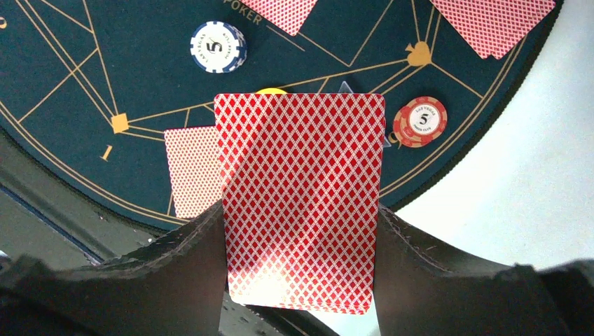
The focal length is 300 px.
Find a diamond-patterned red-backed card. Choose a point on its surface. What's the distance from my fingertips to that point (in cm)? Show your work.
Where the fingertips would meet: at (298, 204), depth ≈ 14.9 cm
Diamond-patterned red-backed card: at (302, 140), depth ≈ 11.4 cm
Forward = object depth - fingertip depth = 11.4 - 14.9 = -3.5 cm
Right of the fingertips ≈ 0.2 cm
Down from the fingertips ≈ -2.8 cm
Straight-line distance = √(forward² + right² + down²) = √((-3.5)² + 0.2² + (-2.8)²) = 4.5 cm
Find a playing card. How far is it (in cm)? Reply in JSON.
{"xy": [285, 13], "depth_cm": 26.8}
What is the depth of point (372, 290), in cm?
12.5
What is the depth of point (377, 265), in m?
0.119
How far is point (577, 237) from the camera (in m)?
0.293
